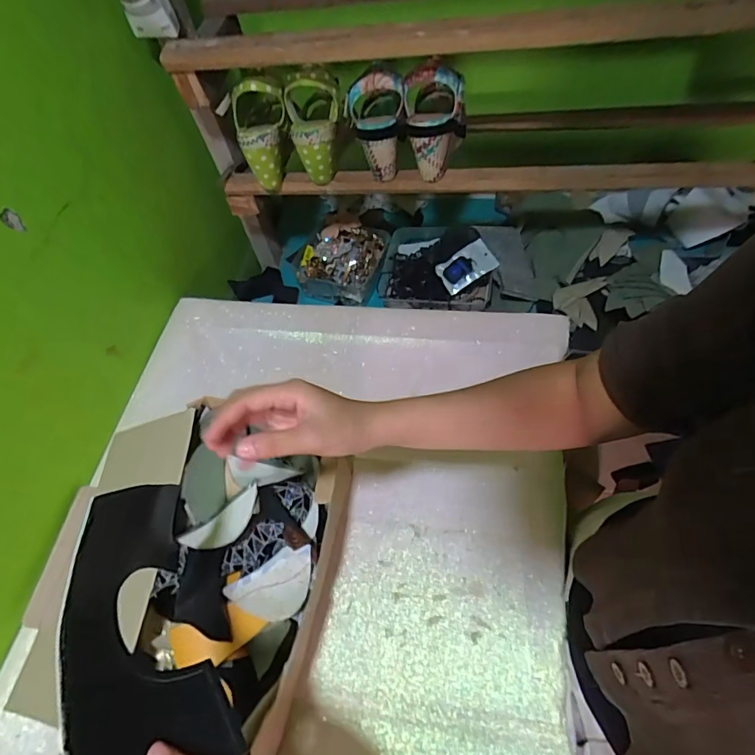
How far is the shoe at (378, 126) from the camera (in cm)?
67.1
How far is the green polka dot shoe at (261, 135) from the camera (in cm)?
69.2
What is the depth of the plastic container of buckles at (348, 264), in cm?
93.4
